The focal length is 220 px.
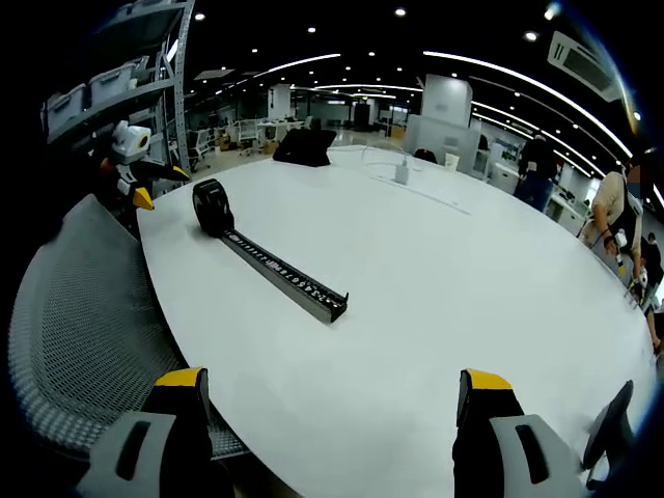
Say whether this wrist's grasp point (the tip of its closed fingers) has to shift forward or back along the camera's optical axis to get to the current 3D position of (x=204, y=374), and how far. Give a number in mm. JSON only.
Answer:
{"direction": "back", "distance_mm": 30}

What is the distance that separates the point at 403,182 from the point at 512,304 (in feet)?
1.44

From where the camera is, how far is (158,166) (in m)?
0.29

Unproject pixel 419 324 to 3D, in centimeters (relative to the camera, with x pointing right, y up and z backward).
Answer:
(9.0, -6.3, -21.2)

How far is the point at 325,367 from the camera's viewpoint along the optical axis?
17.2 centimetres

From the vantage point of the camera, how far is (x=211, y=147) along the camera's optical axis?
12.435 ft

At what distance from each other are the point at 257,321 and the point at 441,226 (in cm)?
36.3

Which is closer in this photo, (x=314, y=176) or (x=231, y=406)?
(x=231, y=406)

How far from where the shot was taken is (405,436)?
0.408 ft

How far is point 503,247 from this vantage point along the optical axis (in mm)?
356

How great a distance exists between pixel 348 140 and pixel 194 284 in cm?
473.5

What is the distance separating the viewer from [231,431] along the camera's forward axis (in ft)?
0.39

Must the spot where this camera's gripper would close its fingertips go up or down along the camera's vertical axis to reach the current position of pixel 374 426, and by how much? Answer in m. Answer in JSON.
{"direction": "down", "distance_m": 0.062}

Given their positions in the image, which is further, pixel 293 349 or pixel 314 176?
pixel 314 176

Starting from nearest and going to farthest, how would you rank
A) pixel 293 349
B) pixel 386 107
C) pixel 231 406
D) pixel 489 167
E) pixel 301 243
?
pixel 231 406
pixel 293 349
pixel 301 243
pixel 489 167
pixel 386 107

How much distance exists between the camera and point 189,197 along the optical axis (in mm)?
453

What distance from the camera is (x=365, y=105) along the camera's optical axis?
15.016ft

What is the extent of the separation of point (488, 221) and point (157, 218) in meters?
0.79

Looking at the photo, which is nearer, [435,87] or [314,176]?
[314,176]

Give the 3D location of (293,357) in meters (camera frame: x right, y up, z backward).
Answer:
(-0.036, -0.081, -0.178)

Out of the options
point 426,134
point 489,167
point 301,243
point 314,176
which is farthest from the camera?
point 489,167

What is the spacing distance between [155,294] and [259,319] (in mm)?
161

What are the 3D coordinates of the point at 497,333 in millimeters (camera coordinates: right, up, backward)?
(194, -82, -198)

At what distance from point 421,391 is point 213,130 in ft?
17.91

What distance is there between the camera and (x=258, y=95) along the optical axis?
166.09 inches

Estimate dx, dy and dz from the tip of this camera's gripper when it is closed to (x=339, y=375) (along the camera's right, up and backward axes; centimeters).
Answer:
(0.1, -3.1, -4.2)

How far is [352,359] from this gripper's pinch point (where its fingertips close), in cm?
5.9
